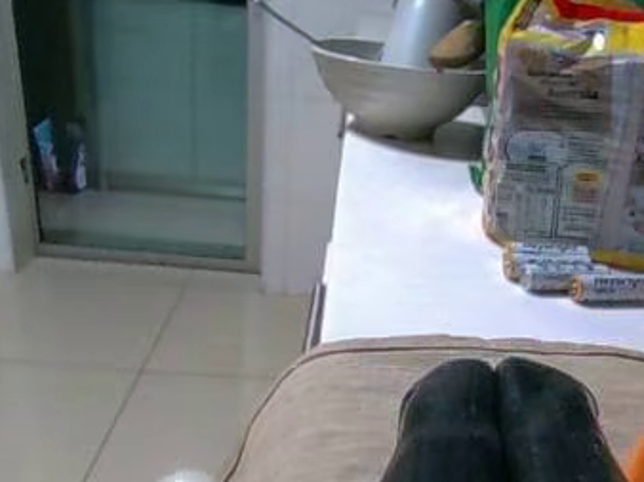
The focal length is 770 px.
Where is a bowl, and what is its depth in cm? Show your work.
Pixel: (395, 100)
Endpoints: (321, 74), (461, 111)
Span in pixels = √((461 - 321)² + (111 - 74)²) = 145 px
Real span ≈ 11.9 cm
Depth = focal length · real span / span in pixels = 770 · 11.9 / 145 = 63.2 cm
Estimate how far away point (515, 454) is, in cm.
7.7
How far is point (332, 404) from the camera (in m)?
0.272
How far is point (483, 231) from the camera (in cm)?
46.8
